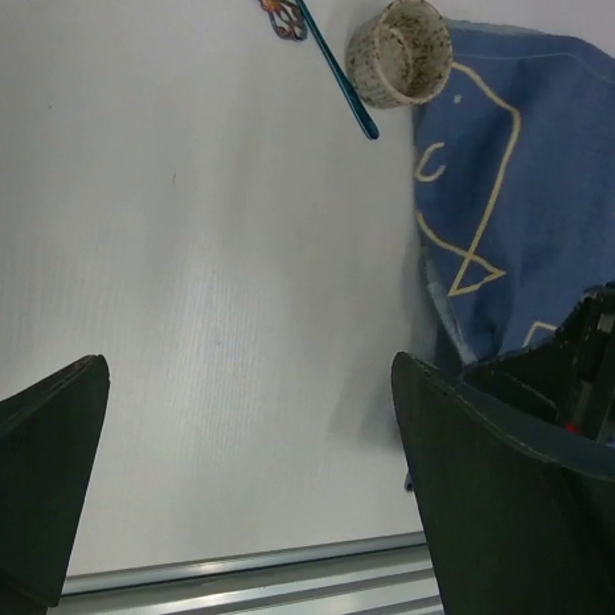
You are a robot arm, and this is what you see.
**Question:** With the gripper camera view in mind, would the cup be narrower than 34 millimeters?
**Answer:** no

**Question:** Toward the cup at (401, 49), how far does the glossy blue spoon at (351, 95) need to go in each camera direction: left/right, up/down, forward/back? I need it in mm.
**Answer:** 41 to the right; 40 up; 9 forward

